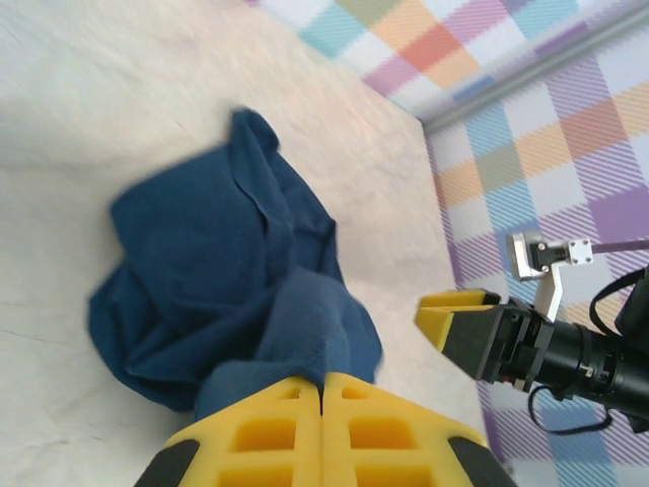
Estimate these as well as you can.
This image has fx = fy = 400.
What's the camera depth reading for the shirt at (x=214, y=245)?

361mm.

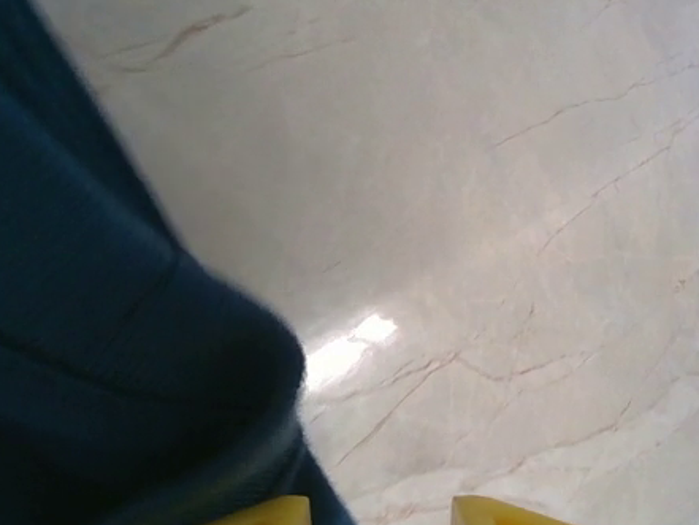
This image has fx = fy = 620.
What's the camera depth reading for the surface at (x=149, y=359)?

100mm.

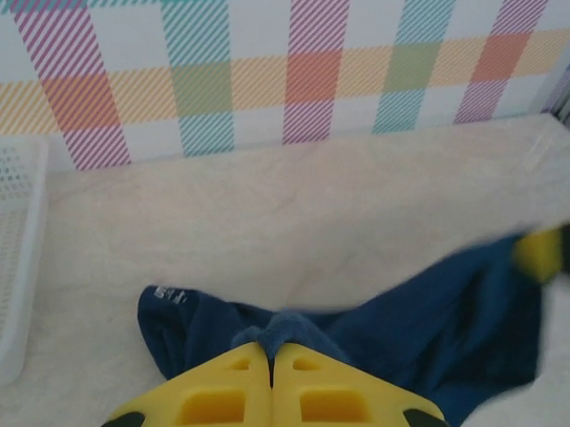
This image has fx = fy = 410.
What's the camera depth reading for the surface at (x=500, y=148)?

762mm.

